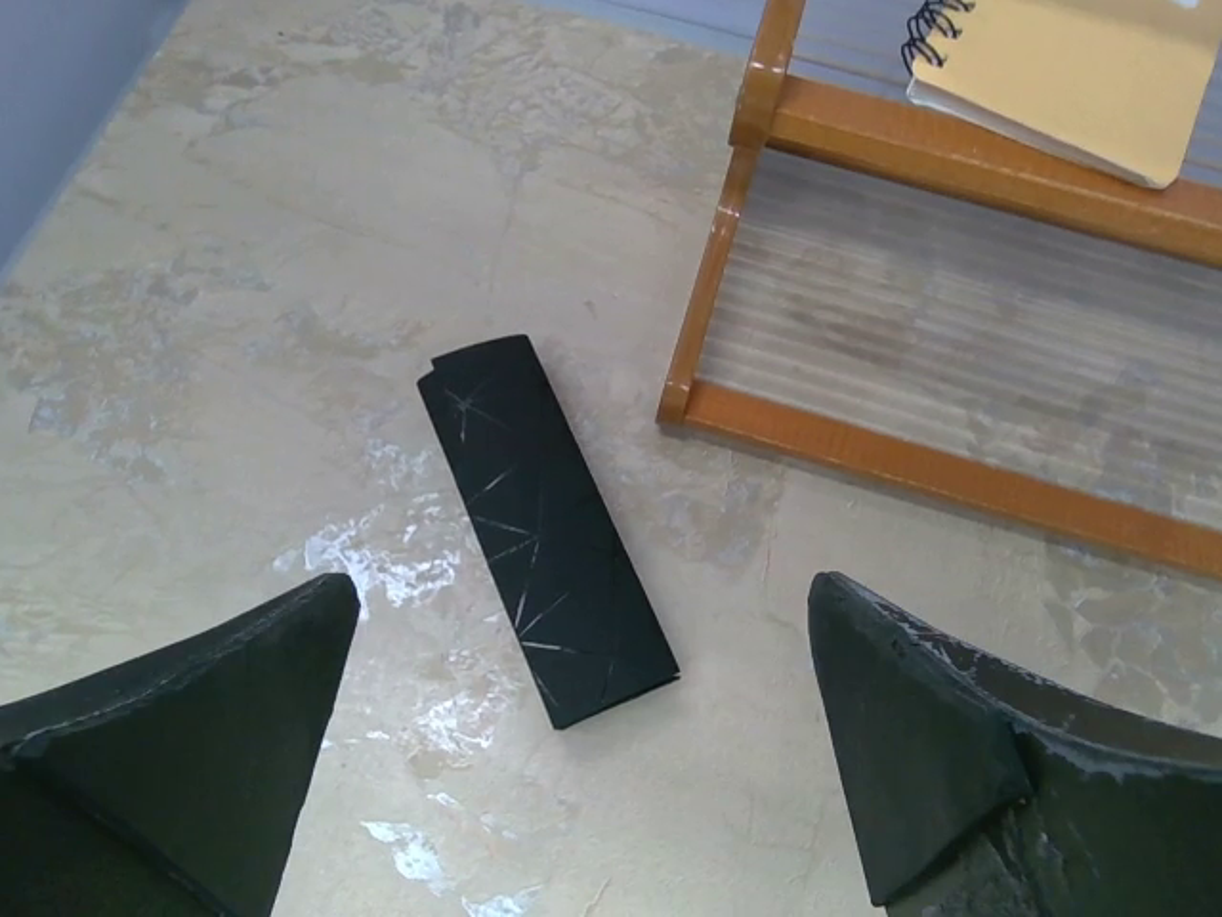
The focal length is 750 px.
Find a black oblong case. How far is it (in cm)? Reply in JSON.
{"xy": [545, 530], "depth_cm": 29.6}
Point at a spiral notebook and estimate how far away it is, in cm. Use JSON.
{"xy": [1089, 58], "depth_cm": 21.9}
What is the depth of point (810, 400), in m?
0.360
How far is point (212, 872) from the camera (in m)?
0.094
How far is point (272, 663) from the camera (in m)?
0.110
